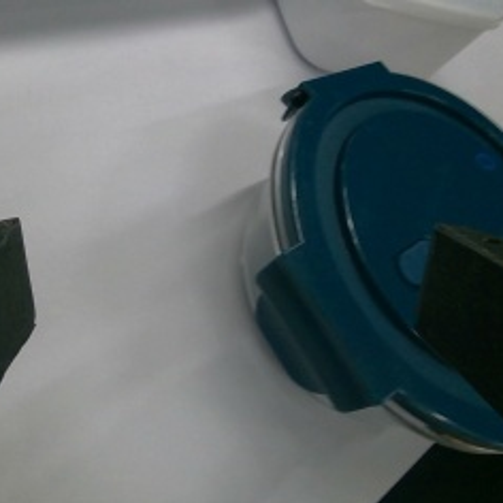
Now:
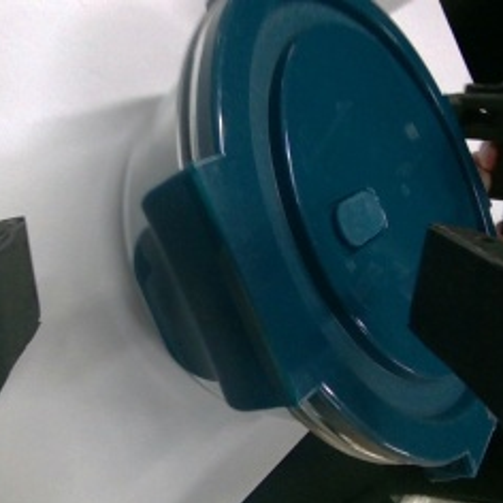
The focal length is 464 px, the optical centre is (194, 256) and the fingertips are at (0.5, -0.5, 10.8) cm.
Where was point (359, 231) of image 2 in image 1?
[419, 272]
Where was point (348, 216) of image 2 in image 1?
[409, 263]
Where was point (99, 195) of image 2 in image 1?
[224, 268]
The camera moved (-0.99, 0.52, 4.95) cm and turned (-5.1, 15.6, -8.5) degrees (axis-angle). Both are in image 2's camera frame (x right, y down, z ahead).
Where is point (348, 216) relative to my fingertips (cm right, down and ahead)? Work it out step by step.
In image 1: (409, 263)
Lens distortion: small
Without the rotation = (409, 263) rotated by (5.1, -15.6, 8.5) degrees = (270, 243)
Parallax in x = 270 − 348 = -78 px
Pixels from centre = 270 − 194 = 76 px
Depth = (focal length × move right − pixels from centre × move ahead) ÷ parallax = (464 × (-0.99) − 76 × 4.95) ÷ (-78) = (-459.36 − 376.2) ÷ (-78) = -835.56 ÷ (-78) = 10.7 cm
Right of the camera = (x − centre x) × depth ÷ focal length = (348 − 194) × 10.7 ÷ 464 = 3.6 cm
Down from the camera = (y − centre y) × depth ÷ focal length = (216 − 256) × 10.7 ÷ 464 = -0.9 cm
Offset = (right, down, depth) − fingertips = (3.6, -0.9, 10.7) − (0.5, -0.5, 10.8) = (3.1, -0.4, -0.1) cm
Would the fingertips close on that exact spot? maybe
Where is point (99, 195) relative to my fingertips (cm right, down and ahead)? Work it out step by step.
In image 1: (224, 268)
Lens distortion: small
Without the rotation = (224, 268) rotated by (5.1, -15.6, 8.5) degrees = (98, 221)
Parallax in y = 221 − 195 = 26 px
Pixels from centre = 221 − 256 = -35 px
Depth = (focal length × move down − pixels from centre × move ahead) ÷ parallax = (464 × 0.52 − (-35) × 4.95) ÷ 26 = (241.28 − (-173.25)) ÷ 26 = 414.53 ÷ 26 = 15.9 cm
Right of the camera = (x − centre x) × depth ÷ focal length = (99 − 194) × 15.9 ÷ 464 = -3.3 cm
Down from the camera = (y − centre y) × depth ÷ focal length = (195 − 256) × 15.9 ÷ 464 = -2.1 cm
Offset = (right, down, depth) − fingertips = (-3.3, -2.1, 15.9) − (0.5, -0.5, 10.8) = (-3.8, -1.6, 5.1) cm
Would the fingertips close on that exact spot? no
